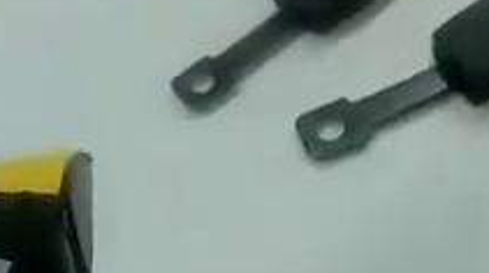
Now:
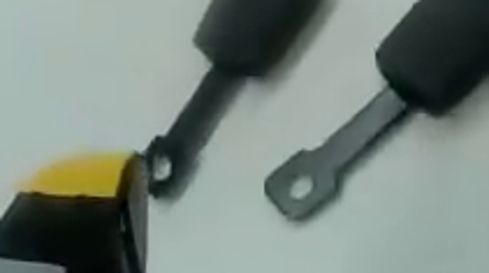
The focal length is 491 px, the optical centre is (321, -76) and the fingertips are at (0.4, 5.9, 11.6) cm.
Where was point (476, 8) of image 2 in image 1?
out of view
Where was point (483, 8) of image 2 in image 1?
out of view
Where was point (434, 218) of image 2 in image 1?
[453, 189]
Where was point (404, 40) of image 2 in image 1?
[462, 27]
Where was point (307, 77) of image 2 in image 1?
[362, 42]
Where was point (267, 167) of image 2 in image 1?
[304, 106]
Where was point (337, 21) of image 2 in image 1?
[401, 5]
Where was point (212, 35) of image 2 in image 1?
out of view
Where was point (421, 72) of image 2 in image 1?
[472, 56]
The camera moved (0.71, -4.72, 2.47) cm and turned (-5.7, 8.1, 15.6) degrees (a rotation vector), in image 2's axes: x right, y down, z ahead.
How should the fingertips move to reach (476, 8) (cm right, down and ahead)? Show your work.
In image 1: out of view, so can't triangulate
Estimated depth: about 24.3 cm
Right of the camera: about 8.0 cm
Down from the camera: about 4.3 cm
From the fingertips = (right, down, depth) - fingertips = (8.0, 4.3, 24.3) - (0.4, 5.9, 11.6) = (7.6, -1.6, 12.7) cm
Between the fingers? no
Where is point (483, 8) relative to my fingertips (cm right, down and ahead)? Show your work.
In image 1: out of view, so can't triangulate
Estimated depth: about 24.2 cm
Right of the camera: about 8.3 cm
Down from the camera: about 4.3 cm
From the fingertips = (right, down, depth) - fingertips = (8.3, 4.3, 24.2) - (0.4, 5.9, 11.6) = (7.9, -1.6, 12.6) cm
Between the fingers? no
